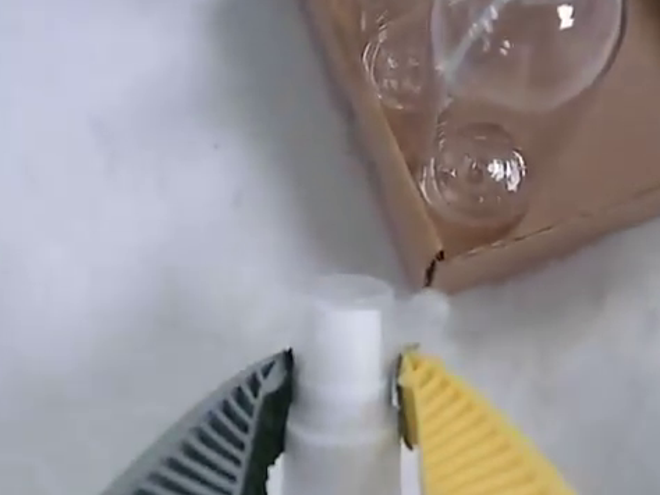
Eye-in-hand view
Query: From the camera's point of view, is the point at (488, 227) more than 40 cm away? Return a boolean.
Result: False
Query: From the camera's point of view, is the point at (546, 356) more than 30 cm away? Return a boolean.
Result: False
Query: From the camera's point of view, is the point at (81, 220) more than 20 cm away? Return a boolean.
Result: True
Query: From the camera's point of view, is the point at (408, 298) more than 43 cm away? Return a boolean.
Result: False
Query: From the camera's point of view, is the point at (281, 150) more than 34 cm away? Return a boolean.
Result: False
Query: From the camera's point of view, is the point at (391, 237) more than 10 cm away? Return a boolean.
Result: True
